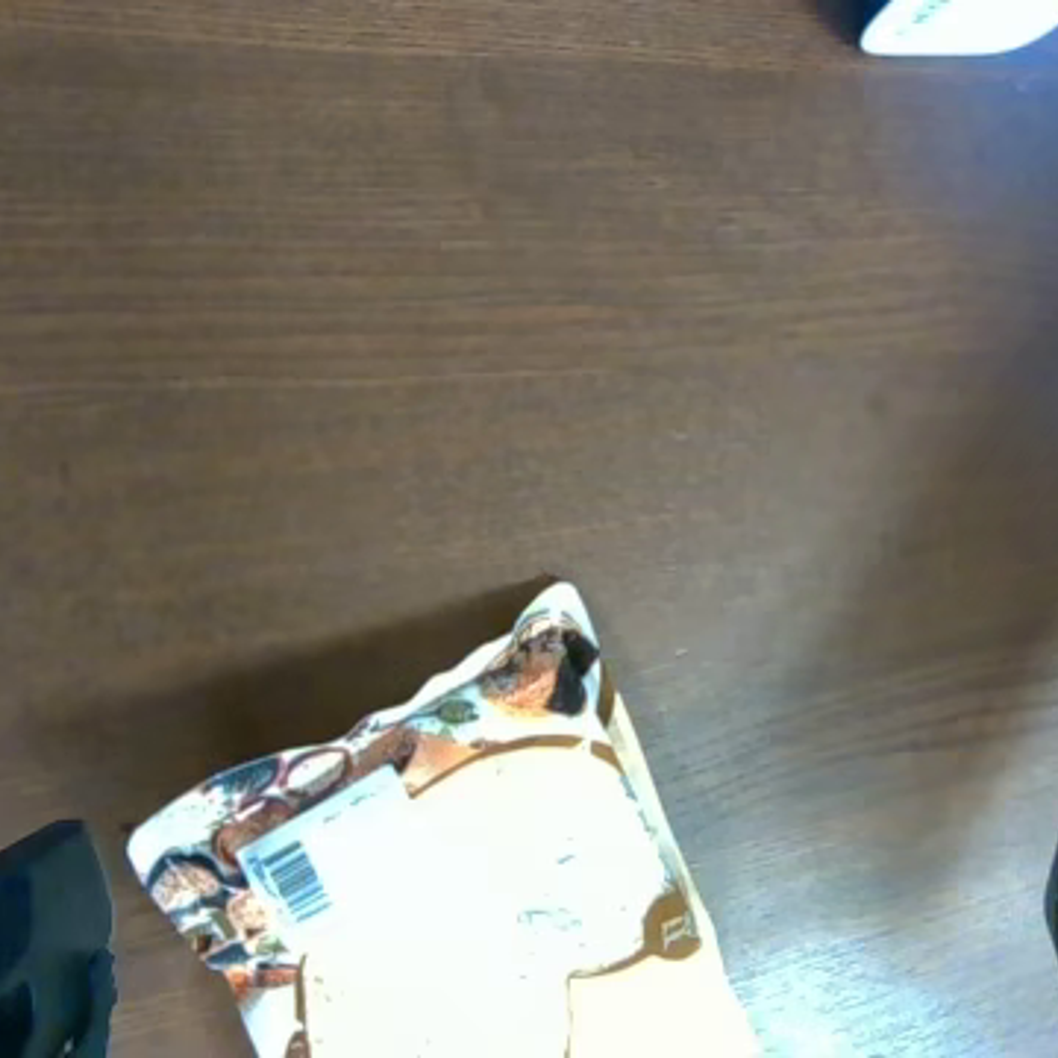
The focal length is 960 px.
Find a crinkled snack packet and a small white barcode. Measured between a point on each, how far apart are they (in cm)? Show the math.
Crinkled snack packet: at (421, 883), depth ≈ 28.9 cm
Small white barcode: at (292, 868), depth ≈ 27.1 cm
Offset in the image plane ≈ 3.6 cm
Depth offset = 28.9 − 27.1 = 1.8 cm
Distance = √(offset in the image plane² + depth offset²) = √(3.6² + 1.8²) = 4.0 cm
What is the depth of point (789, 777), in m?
0.36
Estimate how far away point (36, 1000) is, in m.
0.08
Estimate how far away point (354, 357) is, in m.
0.30
